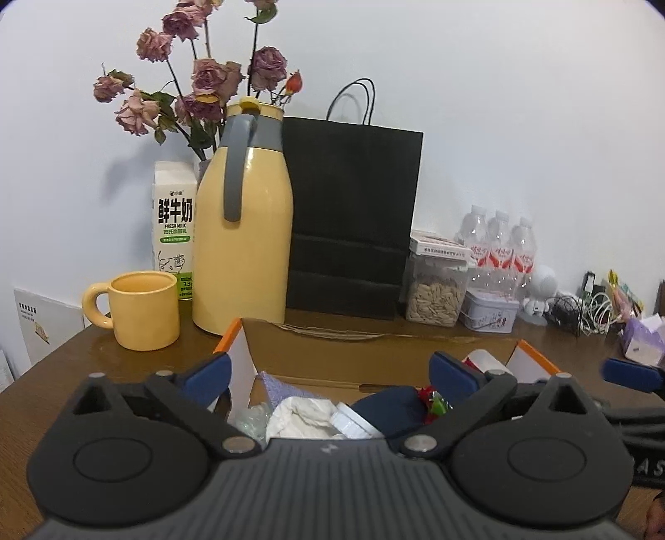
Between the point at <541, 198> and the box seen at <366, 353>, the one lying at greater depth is the point at <541, 198>.
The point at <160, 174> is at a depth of 43.5 centimetres.
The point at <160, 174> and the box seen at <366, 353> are 41.9 centimetres apart.
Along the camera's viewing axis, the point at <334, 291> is 53.3 centimetres out.
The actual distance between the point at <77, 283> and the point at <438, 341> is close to 91.2 centimetres.
